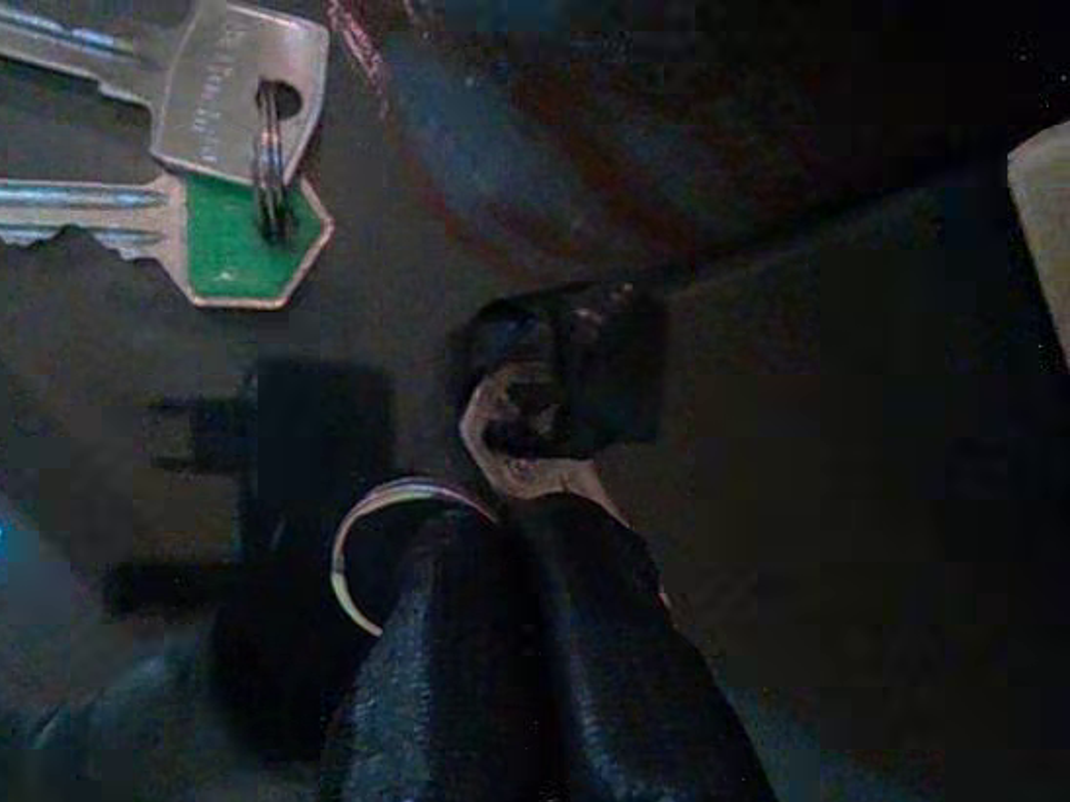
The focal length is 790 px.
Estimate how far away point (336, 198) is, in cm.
11.0
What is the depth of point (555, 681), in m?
0.065
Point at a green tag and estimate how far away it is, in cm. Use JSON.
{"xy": [235, 264], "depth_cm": 10.5}
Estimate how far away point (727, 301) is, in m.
0.122
